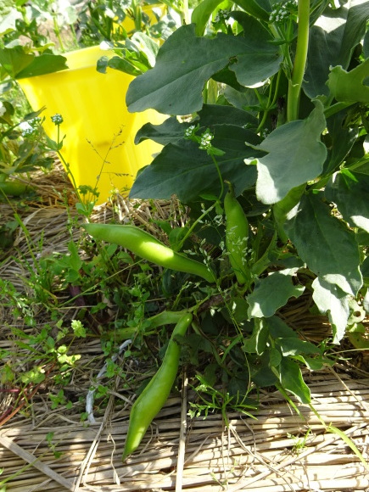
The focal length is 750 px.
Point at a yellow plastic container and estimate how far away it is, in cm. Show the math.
Location: (94, 122)
Edge pixels: (67, 54), (130, 187)
Size in pixels = sqrt((130 - 67)^2 + (187 - 54)^2) = 147 px
True size: about 20.0 cm
Distance from the camera = focal length * true size / size in pixels = 750 * 20.0 / 147 = 102.0 cm
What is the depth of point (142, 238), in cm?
77.0
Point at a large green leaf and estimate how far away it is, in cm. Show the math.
Location: (199, 67)
Edge pixels: (126, 94), (272, 45)
Size in pixels = sqrt((272 - 126)^2 + (94 - 45)^2) = 154 px
True size: about 14.3 cm
Distance from the camera = focal length * true size / size in pixels = 750 * 14.3 / 154 = 69.6 cm
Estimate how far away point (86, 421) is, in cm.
78.5
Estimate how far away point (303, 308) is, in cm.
83.6
